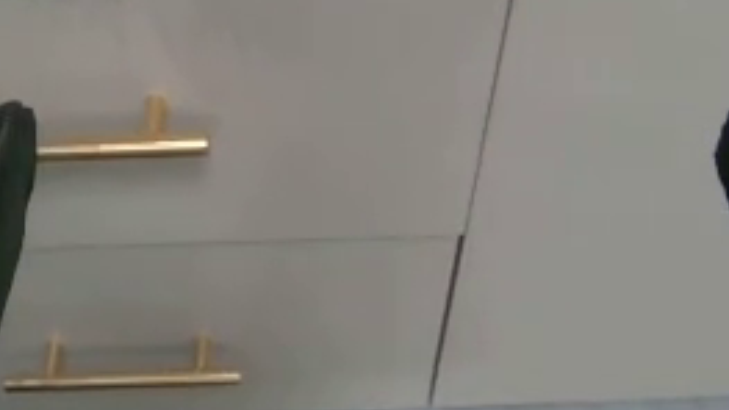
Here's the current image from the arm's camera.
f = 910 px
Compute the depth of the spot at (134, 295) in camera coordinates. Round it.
Approximately 23 inches.
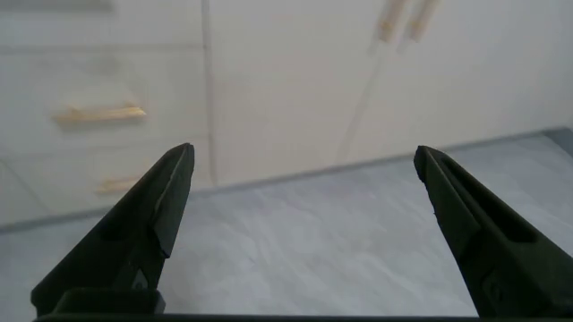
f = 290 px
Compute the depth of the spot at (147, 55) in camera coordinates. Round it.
Approximately 22 inches.
